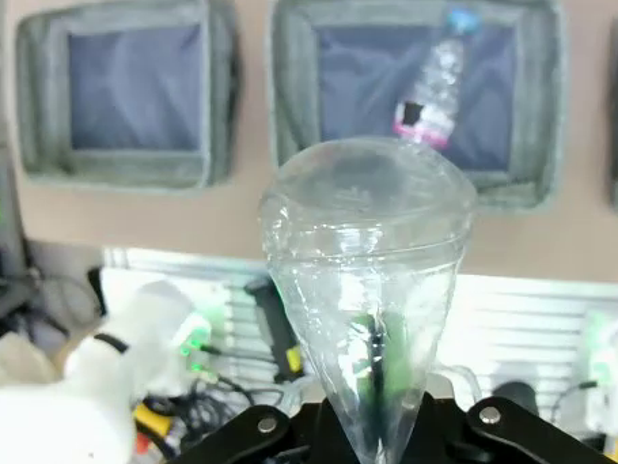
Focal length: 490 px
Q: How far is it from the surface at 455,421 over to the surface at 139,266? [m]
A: 0.812 m.
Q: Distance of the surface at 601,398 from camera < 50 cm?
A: No.
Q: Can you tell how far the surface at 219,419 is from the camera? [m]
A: 0.887 m.
